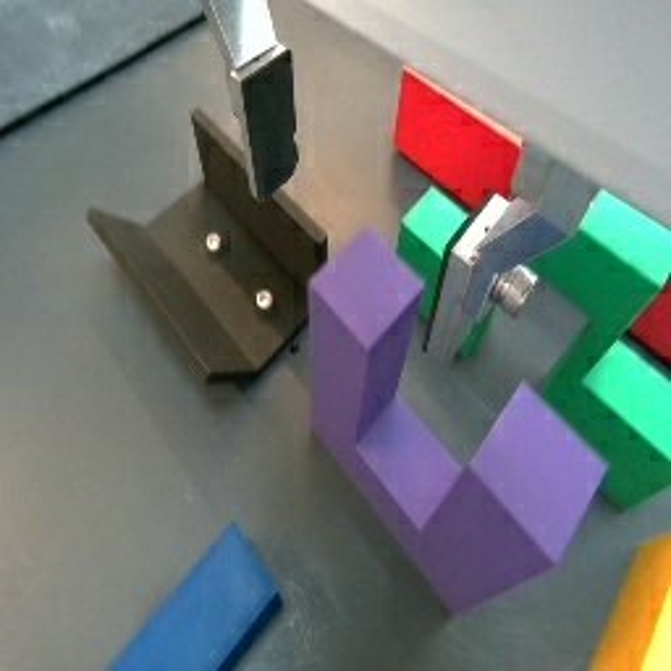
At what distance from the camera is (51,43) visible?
0.335 meters

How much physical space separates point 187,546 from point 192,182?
0.198 meters

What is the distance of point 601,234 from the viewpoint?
6.18 inches

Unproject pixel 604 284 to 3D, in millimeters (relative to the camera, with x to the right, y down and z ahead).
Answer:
(111, -15, 163)

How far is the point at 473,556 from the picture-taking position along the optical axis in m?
0.146

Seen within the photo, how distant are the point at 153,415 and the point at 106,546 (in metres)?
0.054

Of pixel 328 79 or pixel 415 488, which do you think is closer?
pixel 415 488

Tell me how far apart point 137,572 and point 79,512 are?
0.134 ft

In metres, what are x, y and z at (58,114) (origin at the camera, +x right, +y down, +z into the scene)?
(-0.224, -0.139, 0.338)

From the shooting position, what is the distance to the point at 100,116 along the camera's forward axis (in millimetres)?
337

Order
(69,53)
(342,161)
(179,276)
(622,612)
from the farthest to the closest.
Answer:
(69,53) → (342,161) → (179,276) → (622,612)

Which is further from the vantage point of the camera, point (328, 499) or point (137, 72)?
point (137, 72)

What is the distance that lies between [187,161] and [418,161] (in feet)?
0.584

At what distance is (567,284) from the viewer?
17.5 cm

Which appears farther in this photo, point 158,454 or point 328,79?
point 328,79

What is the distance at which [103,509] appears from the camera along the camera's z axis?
20.9 centimetres

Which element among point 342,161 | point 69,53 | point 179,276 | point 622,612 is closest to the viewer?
point 622,612

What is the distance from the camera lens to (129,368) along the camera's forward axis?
0.794 feet

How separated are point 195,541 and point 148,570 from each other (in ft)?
0.078

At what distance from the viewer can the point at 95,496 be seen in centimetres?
21.1

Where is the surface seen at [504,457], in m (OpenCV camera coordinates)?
(0.052, 0.027, 0.120)

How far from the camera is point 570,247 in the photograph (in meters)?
0.166

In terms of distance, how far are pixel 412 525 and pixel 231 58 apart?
15.1 centimetres
